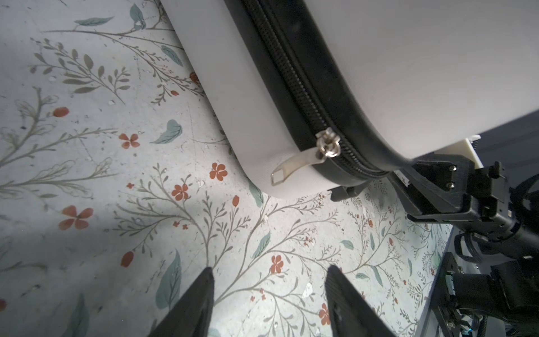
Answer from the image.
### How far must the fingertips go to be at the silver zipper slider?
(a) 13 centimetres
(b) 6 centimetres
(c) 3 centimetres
(b)

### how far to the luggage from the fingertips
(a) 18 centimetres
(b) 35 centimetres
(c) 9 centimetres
(c)

